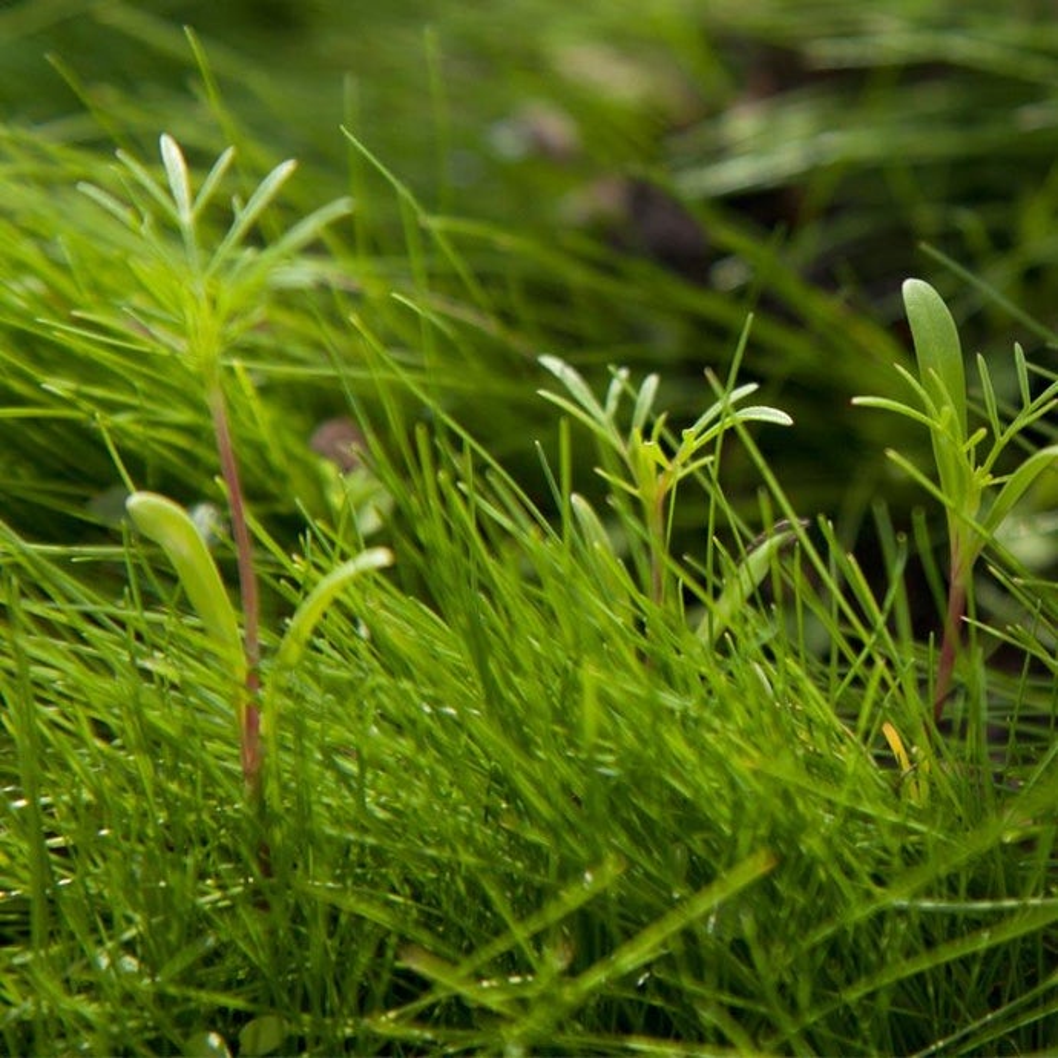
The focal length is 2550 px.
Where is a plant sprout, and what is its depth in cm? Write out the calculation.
Position in the image: (203, 342)
Edges: (166, 135), (258, 798)
Size in pixels = sqrt((258 - 166)^2 + (798 - 135)^2) = 669 px
Real size ≈ 5.5 cm
Depth = focal length * real size / size in pixels = 2550 * 5.5 / 669 = 21.0 cm
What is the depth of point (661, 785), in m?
0.200
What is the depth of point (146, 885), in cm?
19.7
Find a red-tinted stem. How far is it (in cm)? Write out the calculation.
Position in the image: (244, 594)
Edges: (216, 388), (256, 796)
Size in pixels = sqrt((256 - 216)^2 + (796 - 388)^2) = 410 px
Real size ≈ 3.3 cm
Depth = focal length * real size / size in pixels = 2550 * 3.3 / 410 = 20.5 cm
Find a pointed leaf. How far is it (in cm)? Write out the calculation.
Position in the image: (192, 571)
Edges: (146, 492), (244, 678)
Size in pixels = sqrt((244 - 146)^2 + (678 - 492)^2) = 210 px
Real size ≈ 1.6 cm
Depth = focal length * real size / size in pixels = 2550 * 1.6 / 210 = 19.4 cm
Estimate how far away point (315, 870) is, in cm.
19.9
